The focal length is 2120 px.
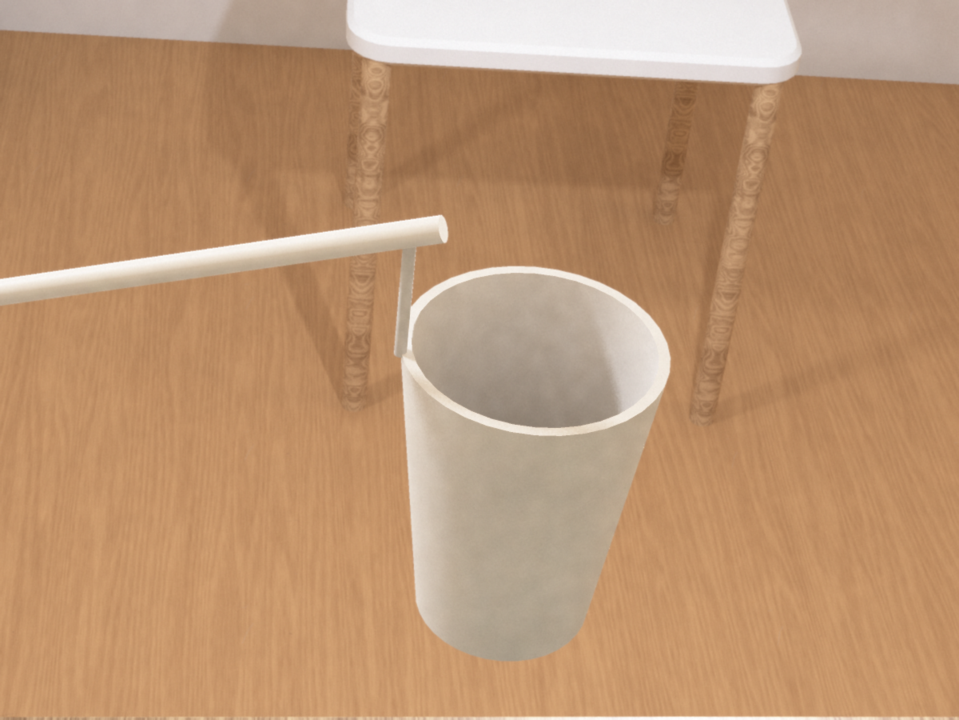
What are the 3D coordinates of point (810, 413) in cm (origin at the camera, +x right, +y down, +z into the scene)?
(36.6, 5.9, 234.1)

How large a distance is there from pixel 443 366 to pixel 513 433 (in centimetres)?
6.1

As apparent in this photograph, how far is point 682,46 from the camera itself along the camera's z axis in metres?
2.02

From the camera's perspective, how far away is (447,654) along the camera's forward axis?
2007mm

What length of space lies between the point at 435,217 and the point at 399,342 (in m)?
0.04

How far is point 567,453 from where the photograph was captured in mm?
532

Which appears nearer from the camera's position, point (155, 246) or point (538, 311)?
point (538, 311)

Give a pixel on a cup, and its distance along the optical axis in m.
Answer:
[517, 486], 0.540 m

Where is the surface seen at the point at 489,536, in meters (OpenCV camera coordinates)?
(0.003, 0.046, 0.556)

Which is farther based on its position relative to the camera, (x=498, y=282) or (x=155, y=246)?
(x=155, y=246)

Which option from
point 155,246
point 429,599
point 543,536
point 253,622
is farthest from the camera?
point 155,246

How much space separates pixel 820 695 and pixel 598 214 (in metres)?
0.80

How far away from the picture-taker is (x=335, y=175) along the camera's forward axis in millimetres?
2622

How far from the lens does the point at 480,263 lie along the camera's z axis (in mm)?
2505

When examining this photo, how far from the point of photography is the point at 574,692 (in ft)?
6.51

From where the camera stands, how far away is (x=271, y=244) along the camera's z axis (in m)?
0.53

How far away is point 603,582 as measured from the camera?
82.76 inches

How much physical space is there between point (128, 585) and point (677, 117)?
0.89 meters
